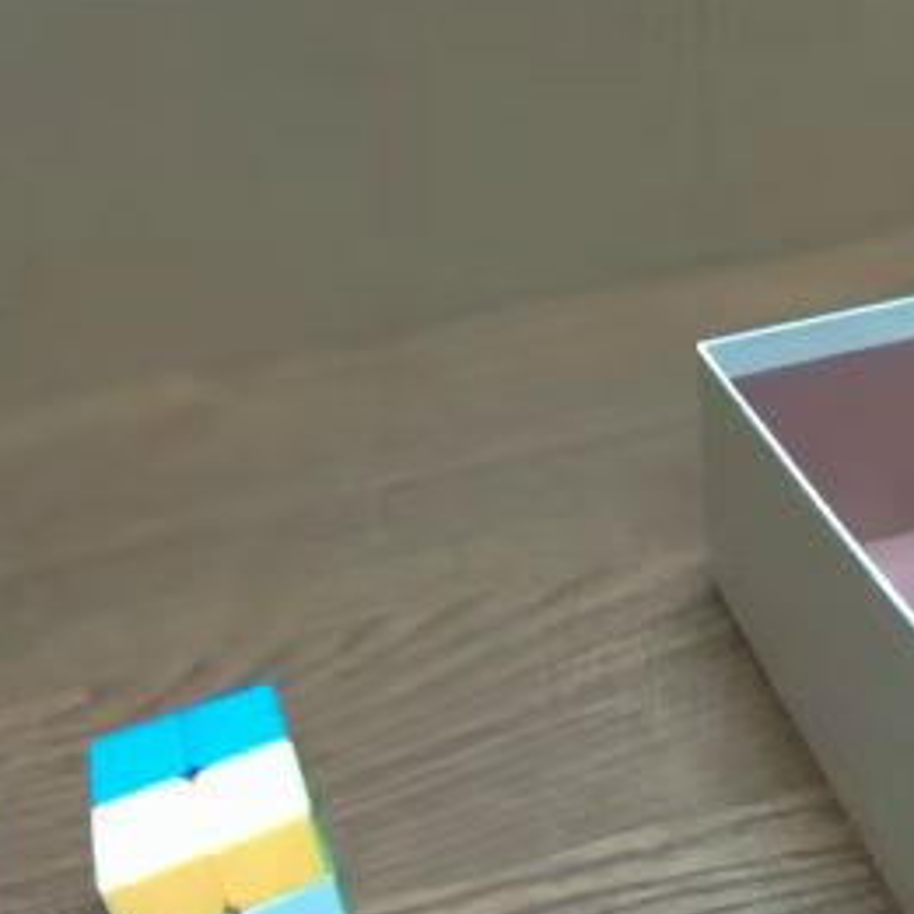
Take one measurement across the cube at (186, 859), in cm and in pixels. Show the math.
Actual size ≈ 4.9 cm
Endpoints: (99, 889), (315, 817)
Size in the image = √((315 − 99)² + (889 − 817)²) = 228 px
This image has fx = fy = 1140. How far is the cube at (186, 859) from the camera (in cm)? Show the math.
Distance = focal length × actual size / size in the image = 1140 × 4.9 / 228 = 24.5 cm
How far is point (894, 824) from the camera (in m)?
0.262
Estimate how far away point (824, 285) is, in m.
0.597
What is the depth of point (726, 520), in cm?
35.5
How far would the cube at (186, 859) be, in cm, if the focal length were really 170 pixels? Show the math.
Distance = focal length × actual size / size in the image = 170 × 4.9 / 228 = 3.7 cm
